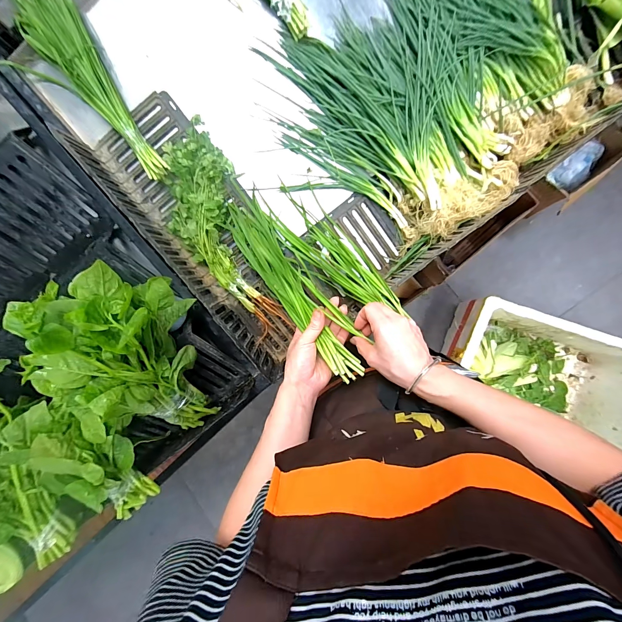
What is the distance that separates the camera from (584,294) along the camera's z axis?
1270 mm

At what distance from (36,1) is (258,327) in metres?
0.648

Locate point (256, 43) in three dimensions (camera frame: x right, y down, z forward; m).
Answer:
(-0.098, -0.485, 0.526)

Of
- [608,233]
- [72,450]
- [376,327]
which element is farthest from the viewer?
[608,233]

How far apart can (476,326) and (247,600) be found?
1.036m

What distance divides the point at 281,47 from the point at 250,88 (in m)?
0.086

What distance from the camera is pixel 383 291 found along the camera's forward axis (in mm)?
495

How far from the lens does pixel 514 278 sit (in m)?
1.300

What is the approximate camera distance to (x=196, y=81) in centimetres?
53.7

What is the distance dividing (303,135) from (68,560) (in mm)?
1383

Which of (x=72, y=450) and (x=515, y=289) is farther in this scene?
(x=515, y=289)

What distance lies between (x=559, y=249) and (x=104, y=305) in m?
1.663

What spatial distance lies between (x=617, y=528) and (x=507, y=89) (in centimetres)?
64.9

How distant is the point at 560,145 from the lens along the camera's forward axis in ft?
1.786

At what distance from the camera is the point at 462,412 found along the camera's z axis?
33.3 cm

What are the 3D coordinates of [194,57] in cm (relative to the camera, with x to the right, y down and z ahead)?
(-21.4, -46.4, 53.2)

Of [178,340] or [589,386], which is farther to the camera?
[589,386]

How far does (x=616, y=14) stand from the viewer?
48.9 cm

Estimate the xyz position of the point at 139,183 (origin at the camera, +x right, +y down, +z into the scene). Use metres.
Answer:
(-0.331, -0.246, 0.560)

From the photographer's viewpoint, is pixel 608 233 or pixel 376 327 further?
pixel 608 233

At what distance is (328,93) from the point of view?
52.4cm

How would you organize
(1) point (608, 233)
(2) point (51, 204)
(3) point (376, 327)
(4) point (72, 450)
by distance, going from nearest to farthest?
(3) point (376, 327)
(4) point (72, 450)
(2) point (51, 204)
(1) point (608, 233)

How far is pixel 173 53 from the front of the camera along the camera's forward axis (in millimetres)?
530
